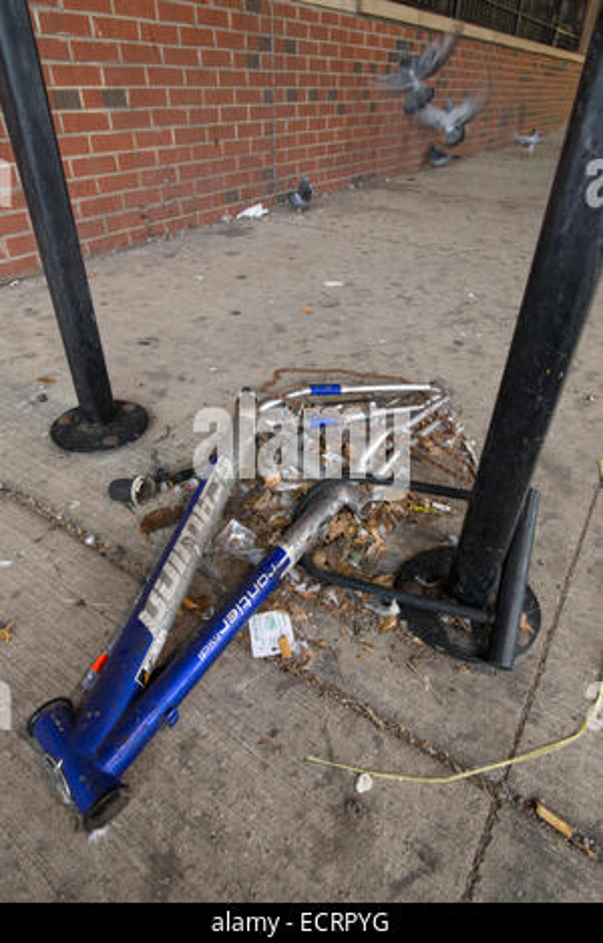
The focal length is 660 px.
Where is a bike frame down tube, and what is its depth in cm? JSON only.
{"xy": [171, 680], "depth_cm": 83.4}
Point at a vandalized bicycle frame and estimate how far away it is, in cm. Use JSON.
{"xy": [145, 634], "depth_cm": 87.7}
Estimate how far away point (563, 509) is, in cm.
121.2
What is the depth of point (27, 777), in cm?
79.6
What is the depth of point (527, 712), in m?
0.878
